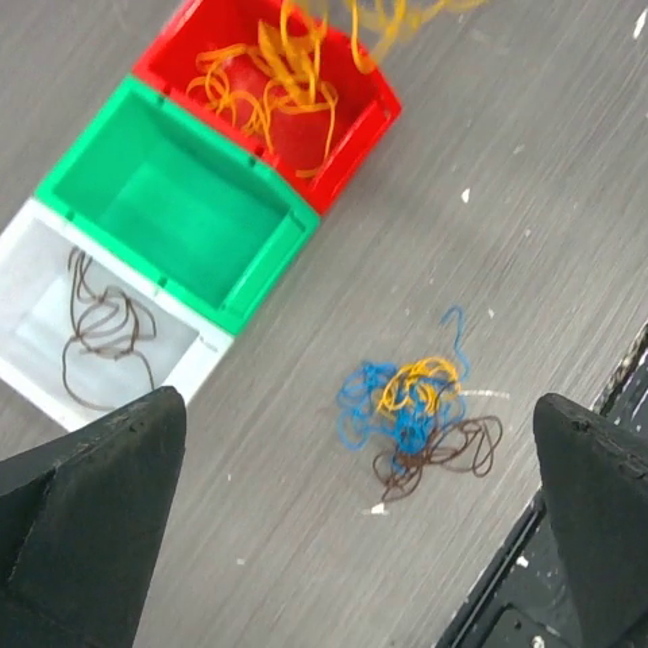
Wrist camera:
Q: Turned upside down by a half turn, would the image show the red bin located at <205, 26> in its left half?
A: no
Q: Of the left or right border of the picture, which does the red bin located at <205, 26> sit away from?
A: right
